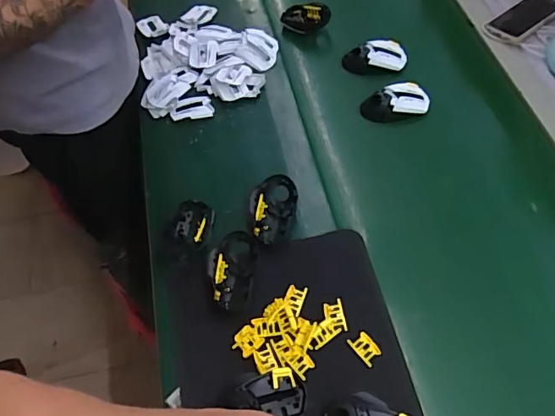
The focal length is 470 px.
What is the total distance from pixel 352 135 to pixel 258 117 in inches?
7.31

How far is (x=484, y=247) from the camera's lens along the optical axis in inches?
27.80

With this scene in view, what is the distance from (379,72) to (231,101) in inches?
11.94

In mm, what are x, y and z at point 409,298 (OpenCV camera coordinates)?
(202, 140, 727)

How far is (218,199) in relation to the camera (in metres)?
0.808

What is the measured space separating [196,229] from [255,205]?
0.102 meters

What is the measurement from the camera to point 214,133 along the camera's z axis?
0.899 m

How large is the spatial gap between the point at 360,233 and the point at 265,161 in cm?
21.9

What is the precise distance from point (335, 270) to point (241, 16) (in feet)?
2.266

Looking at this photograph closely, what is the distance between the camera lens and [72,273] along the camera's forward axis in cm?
169.4

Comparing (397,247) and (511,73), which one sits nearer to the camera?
(397,247)

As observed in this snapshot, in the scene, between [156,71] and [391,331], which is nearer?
[391,331]

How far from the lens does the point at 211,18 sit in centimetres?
109.4

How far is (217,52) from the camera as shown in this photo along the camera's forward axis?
0.989 metres

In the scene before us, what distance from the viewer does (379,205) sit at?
29.96 inches

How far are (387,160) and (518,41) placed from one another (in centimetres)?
41.7

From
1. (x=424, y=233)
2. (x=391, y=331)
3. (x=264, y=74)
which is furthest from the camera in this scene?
(x=264, y=74)

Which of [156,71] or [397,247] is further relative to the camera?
[156,71]

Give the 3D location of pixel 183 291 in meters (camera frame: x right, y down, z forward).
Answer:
(-0.140, 0.124, 0.700)

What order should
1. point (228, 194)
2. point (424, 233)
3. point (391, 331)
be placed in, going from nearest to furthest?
point (391, 331), point (424, 233), point (228, 194)

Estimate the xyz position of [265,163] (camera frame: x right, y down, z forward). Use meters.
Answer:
(-0.022, -0.079, 0.841)

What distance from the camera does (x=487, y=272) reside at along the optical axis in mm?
703

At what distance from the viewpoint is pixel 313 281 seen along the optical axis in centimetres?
70.1
